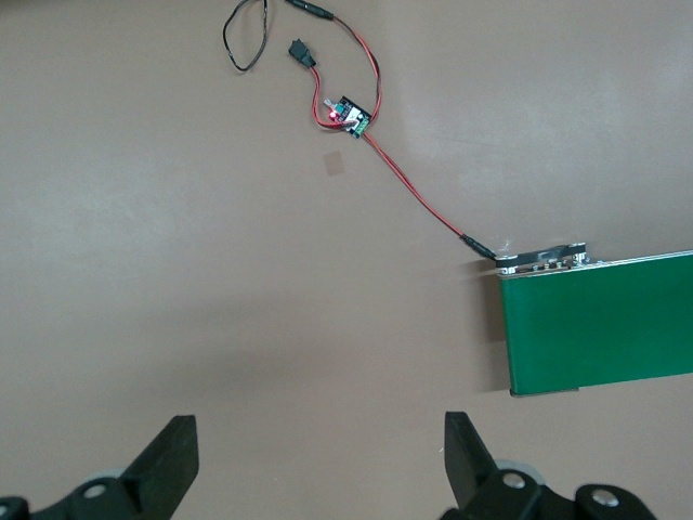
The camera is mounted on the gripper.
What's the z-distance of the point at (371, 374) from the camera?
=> 60.1 cm, roughly.
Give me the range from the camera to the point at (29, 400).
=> 62.8 cm, roughly.
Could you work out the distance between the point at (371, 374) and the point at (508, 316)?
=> Close to 20.6 cm.
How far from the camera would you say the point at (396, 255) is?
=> Around 58.0 cm.
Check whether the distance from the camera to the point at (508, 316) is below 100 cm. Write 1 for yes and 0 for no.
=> 1
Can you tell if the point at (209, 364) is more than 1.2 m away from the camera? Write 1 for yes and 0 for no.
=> 0
